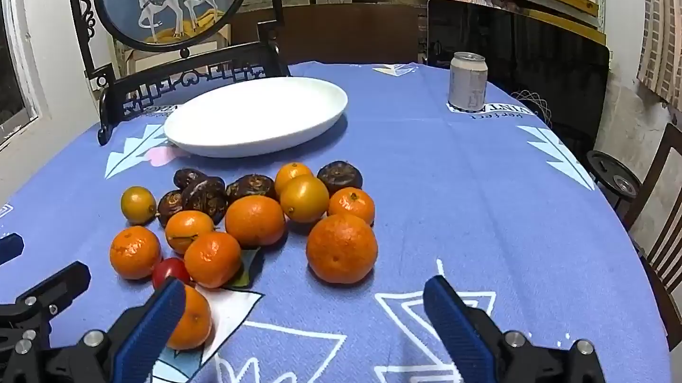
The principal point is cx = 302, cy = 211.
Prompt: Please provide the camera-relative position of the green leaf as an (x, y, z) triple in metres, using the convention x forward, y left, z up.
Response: (0.188, 0.038, -0.050)

